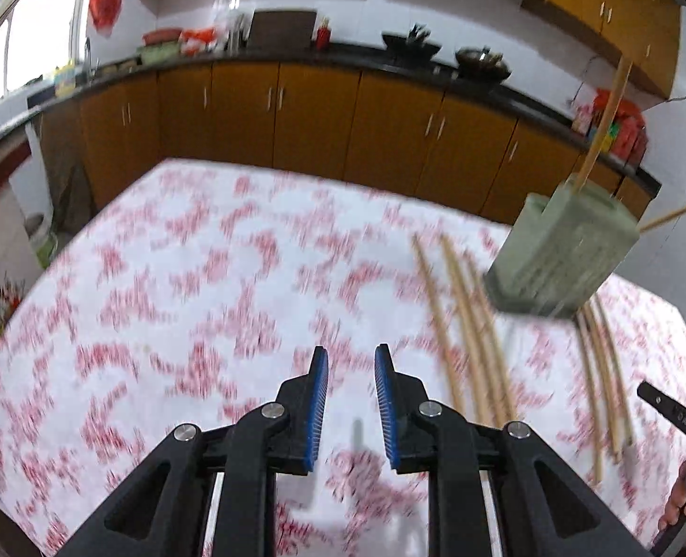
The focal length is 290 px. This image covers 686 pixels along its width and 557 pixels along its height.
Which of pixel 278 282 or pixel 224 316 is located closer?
pixel 224 316

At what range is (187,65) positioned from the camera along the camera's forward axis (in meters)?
1.049

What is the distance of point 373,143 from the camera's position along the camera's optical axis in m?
1.287

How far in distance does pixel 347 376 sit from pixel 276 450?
135mm

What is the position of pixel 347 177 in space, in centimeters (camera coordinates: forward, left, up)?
(144.3, -1.9, 52.3)

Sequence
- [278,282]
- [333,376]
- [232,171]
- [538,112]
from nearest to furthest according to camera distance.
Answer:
[333,376]
[278,282]
[232,171]
[538,112]

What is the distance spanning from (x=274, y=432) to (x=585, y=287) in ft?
1.057

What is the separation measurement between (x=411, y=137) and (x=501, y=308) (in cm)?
120.3

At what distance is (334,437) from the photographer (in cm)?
16.4

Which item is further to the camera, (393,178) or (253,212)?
(393,178)

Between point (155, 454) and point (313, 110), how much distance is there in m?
1.431

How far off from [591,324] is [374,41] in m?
1.831

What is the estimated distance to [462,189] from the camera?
1.364 metres

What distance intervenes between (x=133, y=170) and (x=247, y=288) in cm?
159.3

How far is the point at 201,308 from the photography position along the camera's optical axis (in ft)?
0.705

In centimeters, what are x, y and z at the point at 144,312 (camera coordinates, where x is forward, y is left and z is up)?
(20.0, 16.5, -2.7)

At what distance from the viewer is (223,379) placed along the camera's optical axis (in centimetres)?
17.8

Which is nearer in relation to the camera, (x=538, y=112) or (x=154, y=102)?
(x=154, y=102)

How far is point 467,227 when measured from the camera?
361 millimetres

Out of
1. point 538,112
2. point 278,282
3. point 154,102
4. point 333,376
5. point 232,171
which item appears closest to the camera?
point 333,376

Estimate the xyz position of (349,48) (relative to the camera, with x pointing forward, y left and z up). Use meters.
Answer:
(1.356, -0.026, 1.391)

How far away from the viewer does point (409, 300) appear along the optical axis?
0.257 m

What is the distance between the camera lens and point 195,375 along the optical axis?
0.175 meters
